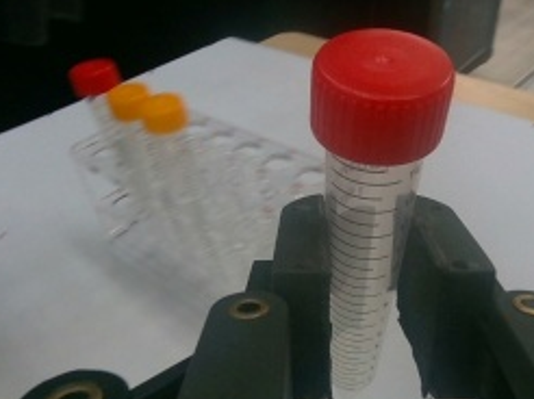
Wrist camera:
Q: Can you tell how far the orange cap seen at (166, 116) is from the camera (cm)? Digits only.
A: 21.0
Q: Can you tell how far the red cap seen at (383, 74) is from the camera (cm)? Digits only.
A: 6.1
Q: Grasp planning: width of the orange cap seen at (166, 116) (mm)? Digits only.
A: 19
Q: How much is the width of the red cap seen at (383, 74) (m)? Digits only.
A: 0.019
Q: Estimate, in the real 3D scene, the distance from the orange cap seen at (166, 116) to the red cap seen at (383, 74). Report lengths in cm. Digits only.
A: 17.2
